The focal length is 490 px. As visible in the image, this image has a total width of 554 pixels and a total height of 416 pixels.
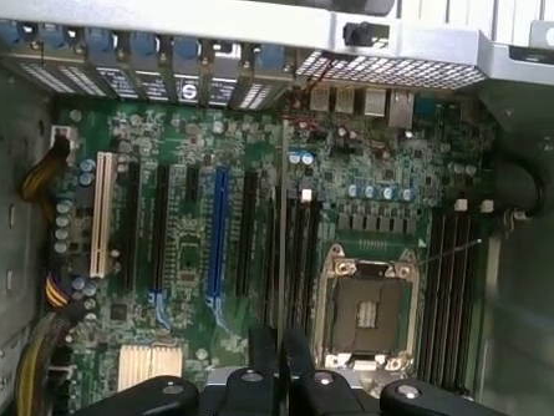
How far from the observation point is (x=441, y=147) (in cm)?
38.1

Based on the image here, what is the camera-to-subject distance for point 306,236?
0.36 metres

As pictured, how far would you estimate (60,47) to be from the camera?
0.23m

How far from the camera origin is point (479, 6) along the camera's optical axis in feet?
1.33

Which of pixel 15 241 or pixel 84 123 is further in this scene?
pixel 84 123

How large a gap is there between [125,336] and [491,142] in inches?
12.29

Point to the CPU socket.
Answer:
[366, 312]

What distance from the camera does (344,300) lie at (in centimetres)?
37.4

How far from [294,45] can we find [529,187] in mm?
224

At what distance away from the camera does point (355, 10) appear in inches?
15.05

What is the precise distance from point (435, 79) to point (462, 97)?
111 mm

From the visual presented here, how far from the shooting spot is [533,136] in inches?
13.31

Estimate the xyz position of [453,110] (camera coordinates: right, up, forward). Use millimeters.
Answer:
(132, 74, 380)

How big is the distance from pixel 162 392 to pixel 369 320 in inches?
11.68

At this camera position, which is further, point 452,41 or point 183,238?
point 183,238

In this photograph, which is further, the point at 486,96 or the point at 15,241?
the point at 486,96

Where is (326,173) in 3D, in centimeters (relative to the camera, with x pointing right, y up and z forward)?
(3.6, 2.5, 36.7)

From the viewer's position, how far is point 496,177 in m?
0.38
